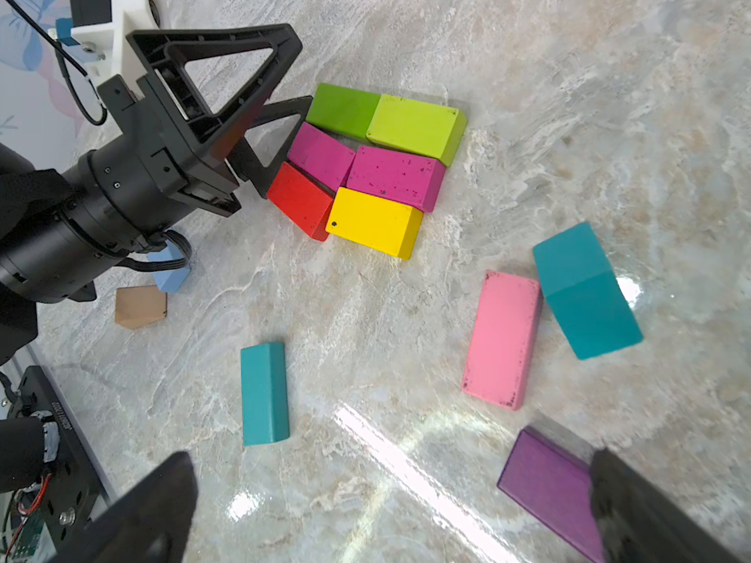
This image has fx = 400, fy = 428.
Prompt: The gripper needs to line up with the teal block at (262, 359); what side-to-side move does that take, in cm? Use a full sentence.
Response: Centering the tool tip on the teal block at (262, 359) calls for a sideways translation of 9 cm left.

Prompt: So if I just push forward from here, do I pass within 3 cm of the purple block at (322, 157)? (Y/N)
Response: N

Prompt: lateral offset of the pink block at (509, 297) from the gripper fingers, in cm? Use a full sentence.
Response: Measured left/right from the fingertips, the pink block at (509, 297) sits 5 cm right.

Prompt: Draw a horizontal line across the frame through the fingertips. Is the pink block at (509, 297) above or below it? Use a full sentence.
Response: In the frame, the pink block at (509, 297) is above the fingertips.

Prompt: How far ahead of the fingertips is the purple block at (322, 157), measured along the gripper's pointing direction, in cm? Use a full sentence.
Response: Depth-wise, along the approach, the purple block at (322, 157) lies in front of the fingers by 22 cm.

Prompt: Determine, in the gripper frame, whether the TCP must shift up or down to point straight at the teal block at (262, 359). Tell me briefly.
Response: It's down.

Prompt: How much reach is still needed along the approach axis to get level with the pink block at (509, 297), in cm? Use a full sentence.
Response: In the gripper's forward direction, the gap from the tips to the pink block at (509, 297) measures 11 cm.

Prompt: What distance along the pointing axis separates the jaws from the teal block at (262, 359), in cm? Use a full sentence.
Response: Along the tool axis, the teal block at (262, 359) sits beyond the tool tip by 15 cm.

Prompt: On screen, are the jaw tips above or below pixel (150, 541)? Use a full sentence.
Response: The jaw tips appear above pixel (150, 541) in the picture.

